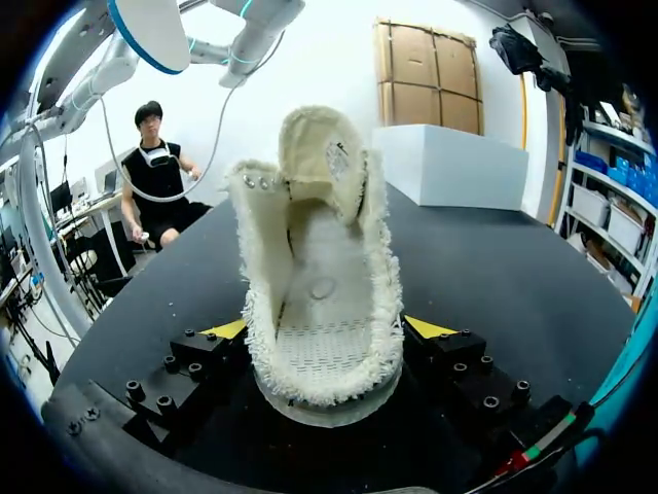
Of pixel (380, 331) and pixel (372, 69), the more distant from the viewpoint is pixel (372, 69).
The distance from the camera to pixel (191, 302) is fifteen centimetres.
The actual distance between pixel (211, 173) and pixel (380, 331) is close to one hundred eighty centimetres.
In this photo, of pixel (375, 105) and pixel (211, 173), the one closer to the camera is pixel (375, 105).
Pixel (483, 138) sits twenty-nine centimetres from the camera.
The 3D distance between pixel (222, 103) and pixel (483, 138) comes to one hundred sixty-seven centimetres.
